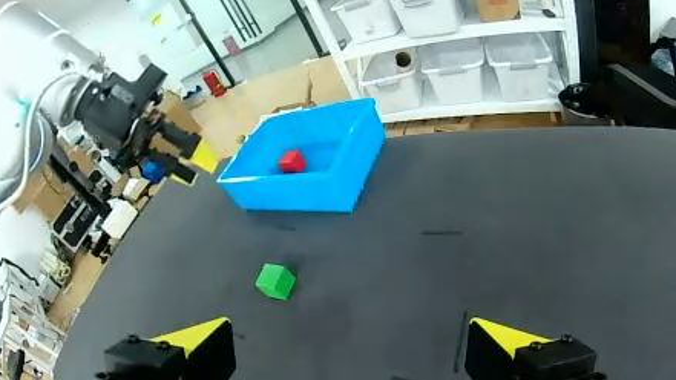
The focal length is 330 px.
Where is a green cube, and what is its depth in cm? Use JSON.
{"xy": [275, 281], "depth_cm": 34.8}
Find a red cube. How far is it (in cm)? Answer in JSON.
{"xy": [292, 163], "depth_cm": 50.0}
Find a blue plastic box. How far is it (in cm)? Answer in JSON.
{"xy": [327, 184], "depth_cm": 38.3}
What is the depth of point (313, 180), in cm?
38.1
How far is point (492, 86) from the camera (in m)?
1.400
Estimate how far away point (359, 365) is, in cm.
27.5
